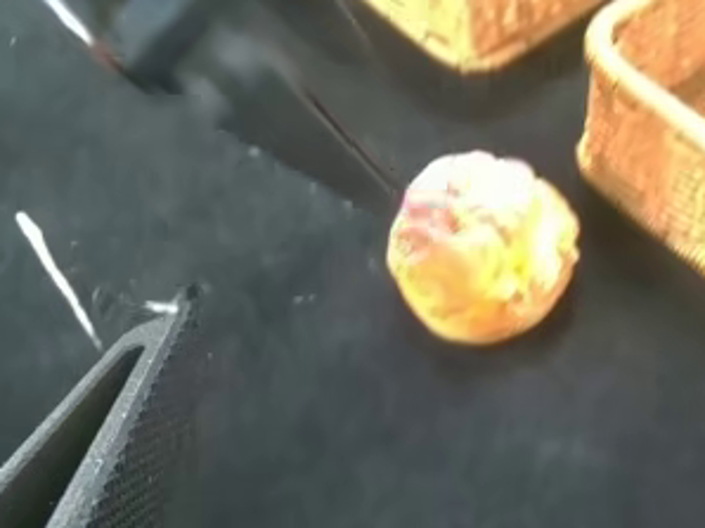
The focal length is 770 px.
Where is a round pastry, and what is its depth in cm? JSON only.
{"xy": [483, 247], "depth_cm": 29.9}
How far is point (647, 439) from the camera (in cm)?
29.9
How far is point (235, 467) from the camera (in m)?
0.316
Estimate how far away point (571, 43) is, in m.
0.411
